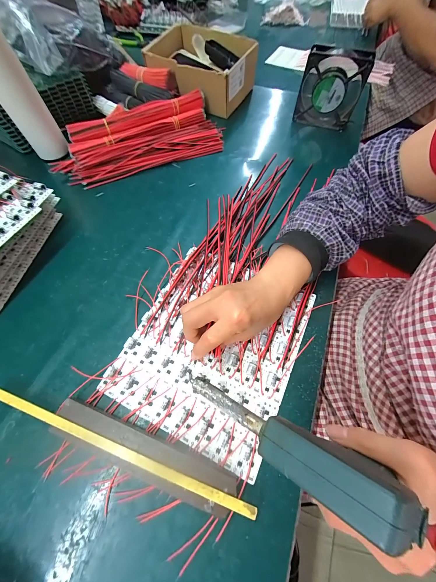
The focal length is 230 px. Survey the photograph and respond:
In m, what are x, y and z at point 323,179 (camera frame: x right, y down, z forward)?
(0.266, -0.282, 0.575)

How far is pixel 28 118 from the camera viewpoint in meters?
0.421

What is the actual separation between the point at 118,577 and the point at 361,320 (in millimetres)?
400

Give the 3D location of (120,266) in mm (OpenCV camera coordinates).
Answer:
(-154, -39, 360)

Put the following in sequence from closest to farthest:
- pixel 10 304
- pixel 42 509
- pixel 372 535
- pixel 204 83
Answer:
pixel 372 535 → pixel 42 509 → pixel 10 304 → pixel 204 83

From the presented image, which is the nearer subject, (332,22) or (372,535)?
(372,535)

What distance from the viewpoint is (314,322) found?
0.312m

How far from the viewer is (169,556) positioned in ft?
0.678

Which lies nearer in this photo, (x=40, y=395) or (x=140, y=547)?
(x=140, y=547)

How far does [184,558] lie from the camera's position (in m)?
0.206

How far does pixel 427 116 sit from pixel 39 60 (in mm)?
1186

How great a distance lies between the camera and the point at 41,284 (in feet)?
1.108

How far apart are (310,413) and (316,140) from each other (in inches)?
23.31

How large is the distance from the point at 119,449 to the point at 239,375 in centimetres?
14.8

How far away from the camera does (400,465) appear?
165 millimetres

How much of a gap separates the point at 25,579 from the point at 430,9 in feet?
4.534

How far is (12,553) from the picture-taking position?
211 millimetres

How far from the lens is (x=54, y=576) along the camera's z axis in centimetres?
20.2

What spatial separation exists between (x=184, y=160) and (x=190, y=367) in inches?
16.60

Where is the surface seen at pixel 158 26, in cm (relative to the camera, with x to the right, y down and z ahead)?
(-24.2, -107.8, 93.1)

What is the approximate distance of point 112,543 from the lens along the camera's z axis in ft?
0.689

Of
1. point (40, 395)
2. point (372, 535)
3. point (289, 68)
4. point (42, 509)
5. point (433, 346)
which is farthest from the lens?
point (289, 68)

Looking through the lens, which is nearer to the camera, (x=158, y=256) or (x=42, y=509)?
(x=42, y=509)
